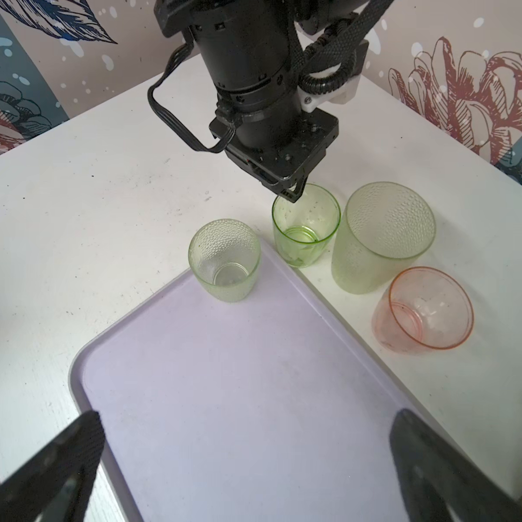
Nudging the low pink translucent tumbler located at 424,316 sideways with fingers on its right side in the camera's view: toward the gripper or away from the gripper? Answer: Toward the gripper.
Would shifting the gripper slightly rightward, as seen by the camera, bring it nearer to the low pink translucent tumbler located at 424,316? Answer: Yes.
